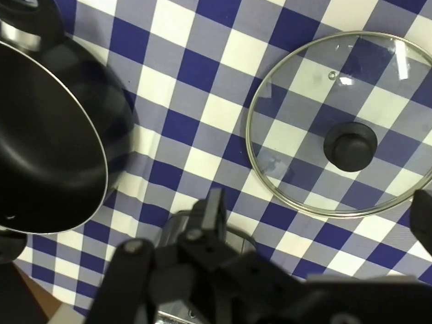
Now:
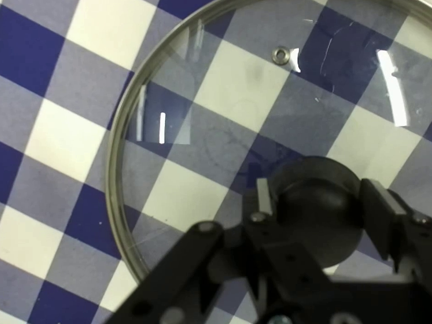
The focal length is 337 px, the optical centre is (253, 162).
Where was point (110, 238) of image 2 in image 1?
[246, 159]
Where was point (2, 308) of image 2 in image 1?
[192, 195]
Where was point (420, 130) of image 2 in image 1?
[408, 96]
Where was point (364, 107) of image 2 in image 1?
[379, 87]
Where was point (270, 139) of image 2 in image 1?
[329, 106]
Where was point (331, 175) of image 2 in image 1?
[361, 129]
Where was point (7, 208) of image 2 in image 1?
[192, 148]
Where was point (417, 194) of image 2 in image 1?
[406, 128]
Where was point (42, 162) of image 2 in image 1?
[210, 124]
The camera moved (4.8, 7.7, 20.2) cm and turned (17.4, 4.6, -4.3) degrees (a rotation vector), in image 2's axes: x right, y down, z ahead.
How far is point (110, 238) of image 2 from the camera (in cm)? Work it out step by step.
Match in image 1: (246, 159)
Lens distortion: small
With the camera's turn undone = (246, 159) rotated by (-17.4, -4.6, 4.3) degrees = (214, 263)
Disparity in x = 214 - 110 = 104 px
Pixels from centre = 214 - 253 = -39 px
Depth = (focal length * move right - pixels from centre * move ahead) / disparity = (337 * 4.8 - (-39) * 20.2) / 104 = (1617.6 - (-787.8)) / 104 = 2405.4 / 104 = 23.1 cm
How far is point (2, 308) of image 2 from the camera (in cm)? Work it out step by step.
Match in image 1: (192, 195)
Lens distortion: small
With the camera's turn undone = (192, 195) rotated by (-17.4, -4.6, 4.3) degrees = (151, 300)
Disparity in x = 151 - 2 = 149 px
Pixels from centre = 151 - 253 = -102 px
Depth = (focal length * move right - pixels from centre * move ahead) / disparity = (337 * 4.8 - (-102) * 20.2) / 149 = (1617.6 - (-2060.4)) / 149 = 3678 / 149 = 24.7 cm
